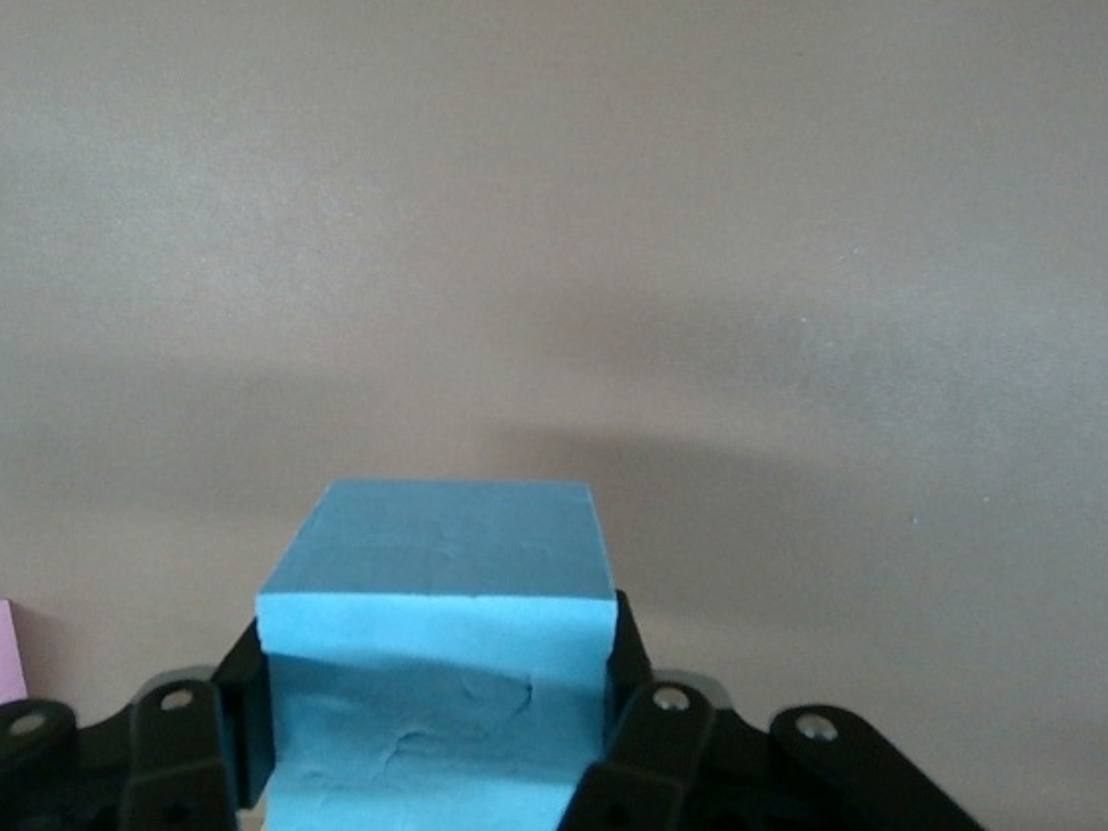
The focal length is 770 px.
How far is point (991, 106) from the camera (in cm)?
29.9
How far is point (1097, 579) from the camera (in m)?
0.318
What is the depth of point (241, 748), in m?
0.120
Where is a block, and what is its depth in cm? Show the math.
Pixel: (438, 617)
Edges: (271, 656), (607, 656)
Apparent size = 607 - 271 = 336 px
Real size ≈ 5.7 cm
Distance = focal length * real size / apparent size = 770 * 5.7 / 336 = 13.1 cm
